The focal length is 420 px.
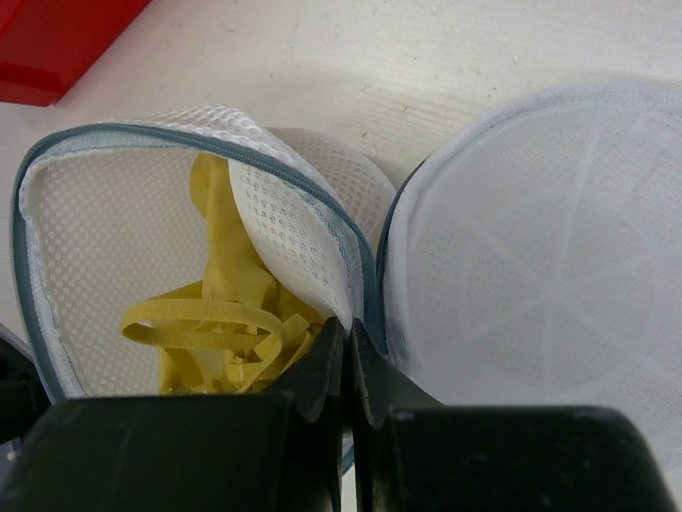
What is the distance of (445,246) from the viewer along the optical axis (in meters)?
0.200

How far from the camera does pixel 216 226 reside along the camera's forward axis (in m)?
0.156

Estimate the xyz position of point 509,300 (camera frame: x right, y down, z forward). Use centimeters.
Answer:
(7.7, 1.8, 20.1)

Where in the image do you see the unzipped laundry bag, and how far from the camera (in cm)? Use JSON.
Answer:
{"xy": [96, 245], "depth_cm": 18.5}

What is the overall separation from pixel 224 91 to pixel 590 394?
28.0 cm

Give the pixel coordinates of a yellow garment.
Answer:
(213, 320)

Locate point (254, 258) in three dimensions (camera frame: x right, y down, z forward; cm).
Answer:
(-3.5, -0.2, 15.4)

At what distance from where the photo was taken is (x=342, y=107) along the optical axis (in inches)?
9.57

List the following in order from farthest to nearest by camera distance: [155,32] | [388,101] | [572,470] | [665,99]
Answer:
1. [155,32]
2. [388,101]
3. [665,99]
4. [572,470]

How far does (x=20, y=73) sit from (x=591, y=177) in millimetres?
391

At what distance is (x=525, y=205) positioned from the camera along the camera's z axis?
0.194m

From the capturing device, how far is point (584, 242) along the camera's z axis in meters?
0.190

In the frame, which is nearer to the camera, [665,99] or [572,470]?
[572,470]

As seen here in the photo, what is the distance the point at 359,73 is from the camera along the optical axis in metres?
0.236

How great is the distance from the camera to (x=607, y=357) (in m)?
0.191

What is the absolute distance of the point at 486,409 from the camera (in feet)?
0.111

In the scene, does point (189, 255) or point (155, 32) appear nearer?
point (189, 255)

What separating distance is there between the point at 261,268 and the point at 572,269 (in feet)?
0.464

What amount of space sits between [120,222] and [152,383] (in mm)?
75
